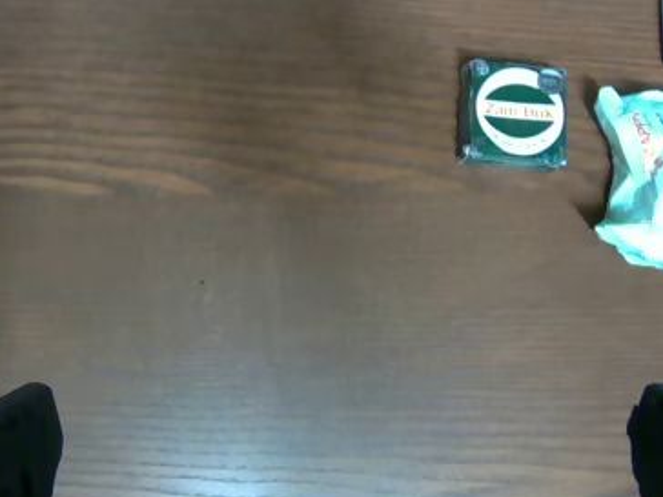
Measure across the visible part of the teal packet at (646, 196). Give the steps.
True size ≈ 11.1 cm
Endpoints: (646, 91), (646, 264)
Size in pixels = 264 - 91 = 173 px
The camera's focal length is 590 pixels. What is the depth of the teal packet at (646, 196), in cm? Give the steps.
Distance from the camera = focal length * true size / size in pixels = 590 * 11.1 / 173 = 37.9 cm
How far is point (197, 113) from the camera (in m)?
0.370
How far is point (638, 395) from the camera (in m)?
0.369
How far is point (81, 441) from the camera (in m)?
0.333
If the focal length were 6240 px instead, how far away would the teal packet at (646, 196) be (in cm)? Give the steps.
Distance from the camera = focal length * true size / size in pixels = 6240 * 11.1 / 173 = 400.4 cm
